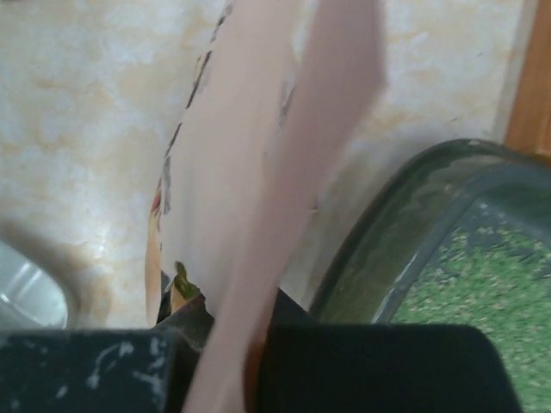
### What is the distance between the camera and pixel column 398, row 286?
Maybe 23.3 centimetres.

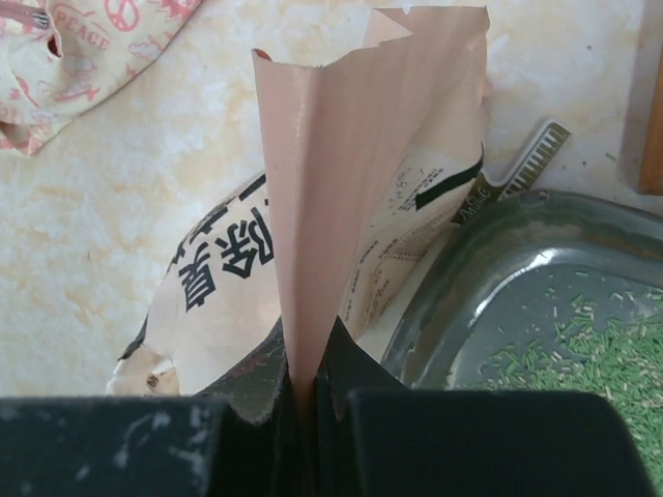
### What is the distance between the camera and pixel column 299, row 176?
Maybe 9.6 centimetres.

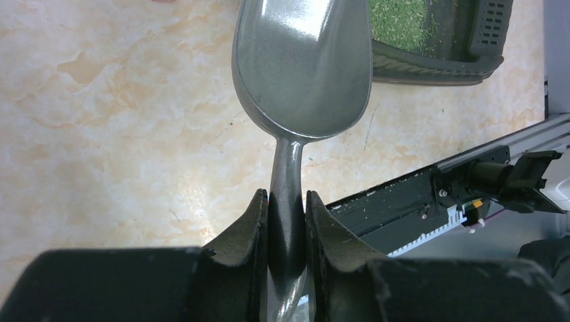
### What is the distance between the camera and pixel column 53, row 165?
Maybe 30.2 centimetres.

